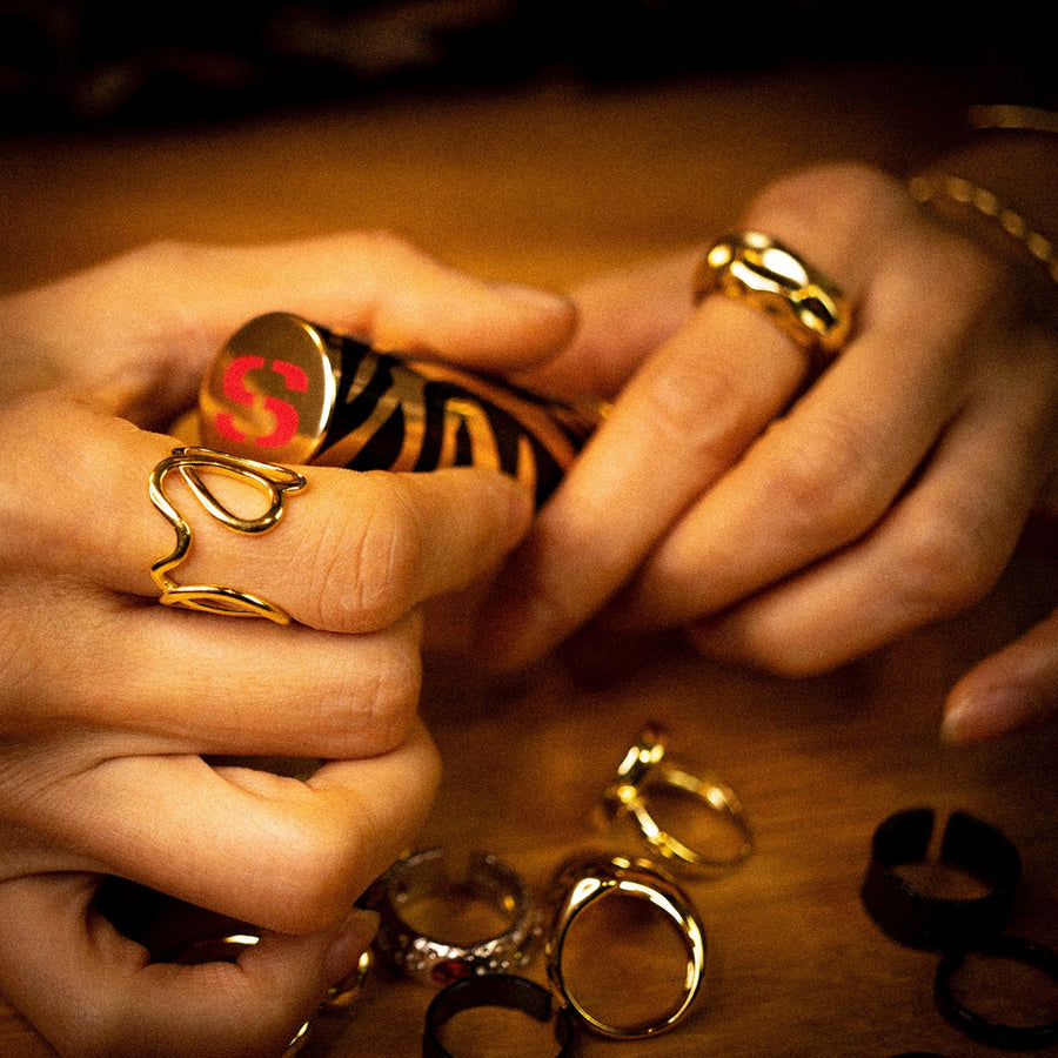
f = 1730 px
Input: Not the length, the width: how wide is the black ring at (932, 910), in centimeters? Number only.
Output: 2.0
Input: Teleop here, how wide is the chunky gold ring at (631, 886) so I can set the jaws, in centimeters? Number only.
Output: 2.0
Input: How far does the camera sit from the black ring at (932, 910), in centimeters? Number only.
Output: 22.1
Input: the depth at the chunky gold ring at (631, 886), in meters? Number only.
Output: 0.223
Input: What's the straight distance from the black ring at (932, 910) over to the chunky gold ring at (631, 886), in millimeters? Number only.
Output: 38
